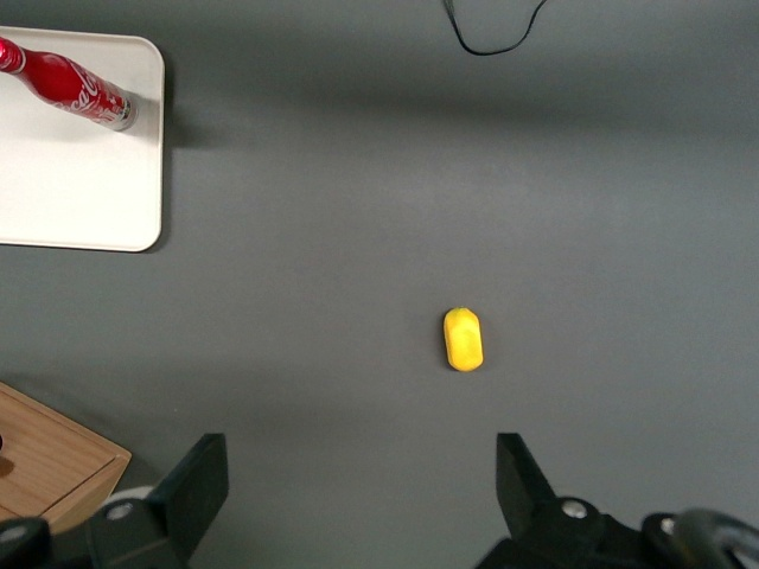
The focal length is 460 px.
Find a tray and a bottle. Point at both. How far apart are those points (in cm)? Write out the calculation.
Tray: pixel (82, 191), depth ≈ 58.5 cm
Bottle: pixel (72, 88), depth ≈ 46.8 cm
Offset across the image ≈ 10.7 cm
Depth offset = 58.5 - 46.8 = 11.7 cm
Straight-line distance = √(offset across the image² + depth offset²) = √(10.7² + 11.7²) = 15.9 cm
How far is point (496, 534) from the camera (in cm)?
63.9
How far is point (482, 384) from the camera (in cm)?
61.8
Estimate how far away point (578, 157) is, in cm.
59.3
